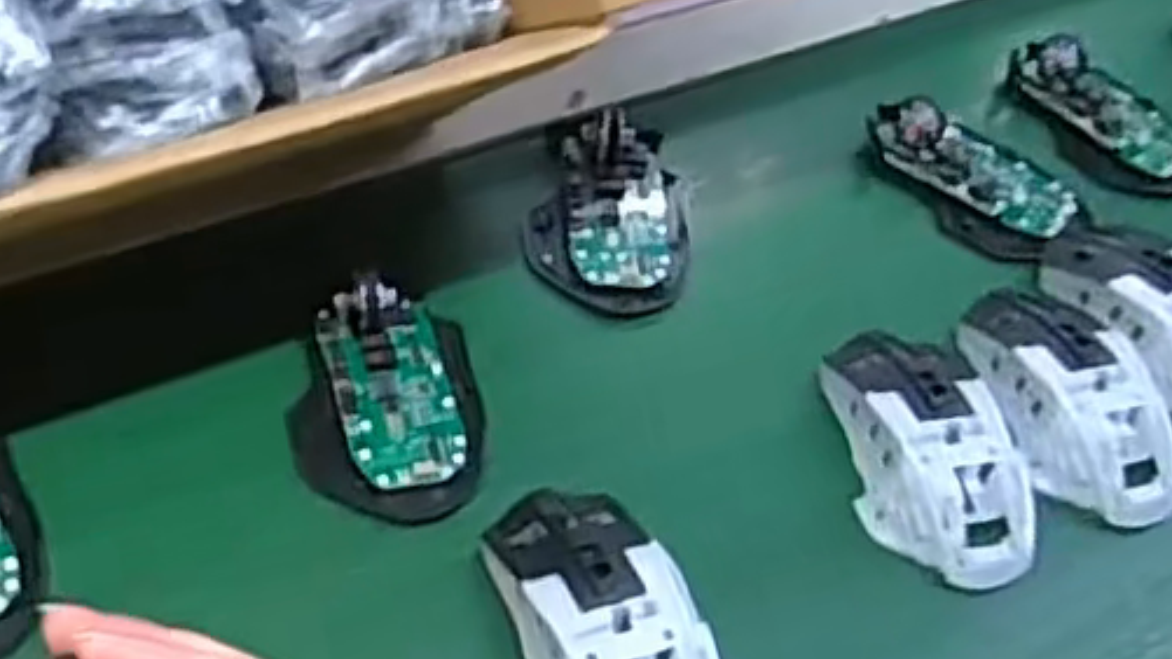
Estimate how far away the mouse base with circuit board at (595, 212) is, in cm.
61.7
